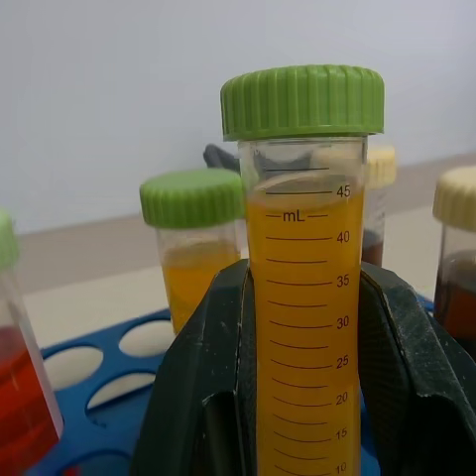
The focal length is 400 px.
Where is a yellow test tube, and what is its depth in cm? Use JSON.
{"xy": [301, 121], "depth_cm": 7.1}
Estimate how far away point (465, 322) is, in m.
0.124
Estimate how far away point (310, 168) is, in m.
0.077
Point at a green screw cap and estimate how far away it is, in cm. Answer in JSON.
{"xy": [317, 99], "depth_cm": 7.0}
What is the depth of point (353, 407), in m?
0.093
